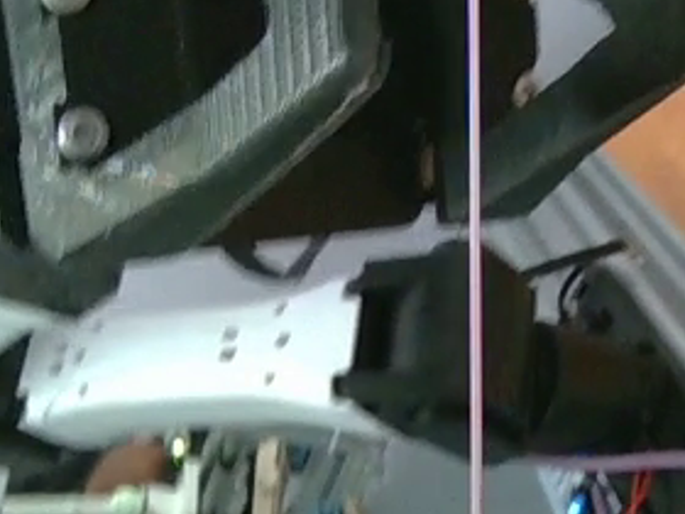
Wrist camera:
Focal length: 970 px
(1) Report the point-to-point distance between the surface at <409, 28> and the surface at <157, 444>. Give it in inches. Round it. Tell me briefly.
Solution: approx 56 in
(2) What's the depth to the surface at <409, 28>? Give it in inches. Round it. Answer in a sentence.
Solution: It's 7 in away.
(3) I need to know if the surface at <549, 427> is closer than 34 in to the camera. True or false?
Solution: true
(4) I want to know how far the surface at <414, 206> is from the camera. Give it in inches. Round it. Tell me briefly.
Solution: 7 in, roughly.
